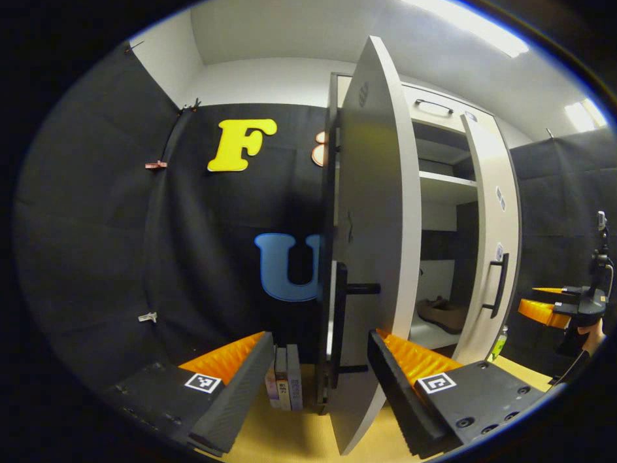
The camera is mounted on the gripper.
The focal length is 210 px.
In this photo, of the spot at pixel x=264, y=168 and the brown shoe at pixel x=444, y=314, the one closer to the camera is the brown shoe at pixel x=444, y=314.
The picture puts the spot at pixel x=235, y=303 at a depth of 81.8 cm.
Checking the spot at pixel x=460, y=229 against the spot at pixel x=291, y=143, the one with less depth is the spot at pixel x=460, y=229.
The distance from the spot at pixel x=256, y=194 to the brown shoe at pixel x=444, y=314 is 83.8 cm.
The z-distance from the camera to the spot at pixel x=206, y=303 is 79.1 cm.
The depth of the spot at pixel x=461, y=135 is 43.6 cm.
The spot at pixel x=256, y=194 has a depth from the camera of 85.2 cm.
The real-world distance between the spot at pixel x=291, y=143 and the spot at pixel x=235, y=303 is approximately 84.5 cm.
